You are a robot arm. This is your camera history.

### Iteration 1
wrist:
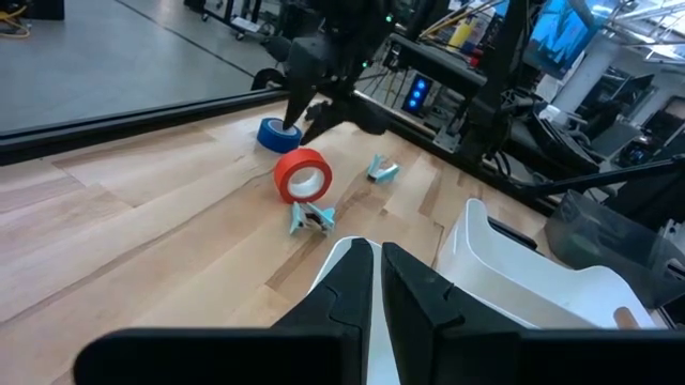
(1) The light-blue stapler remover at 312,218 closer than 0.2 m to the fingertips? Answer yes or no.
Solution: no

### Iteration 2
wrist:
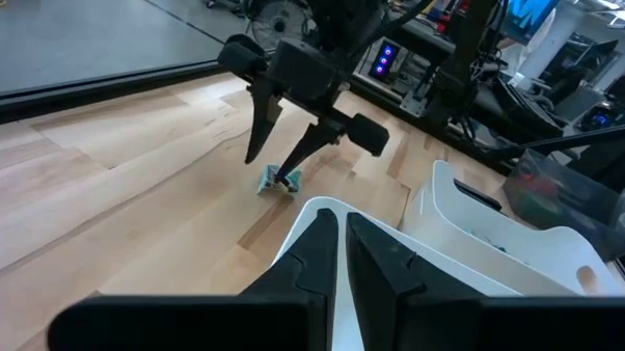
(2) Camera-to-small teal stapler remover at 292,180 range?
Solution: around 0.372 m

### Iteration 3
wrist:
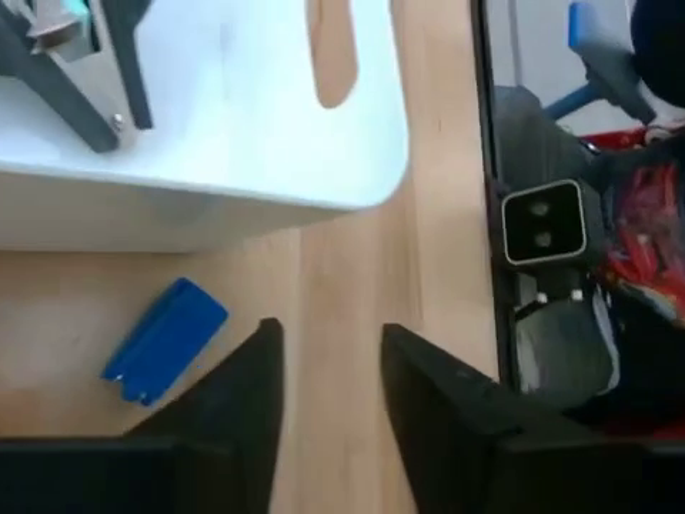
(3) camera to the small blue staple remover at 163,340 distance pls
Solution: around 0.160 m
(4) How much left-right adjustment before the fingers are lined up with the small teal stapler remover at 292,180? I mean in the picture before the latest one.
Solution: 0.032 m left
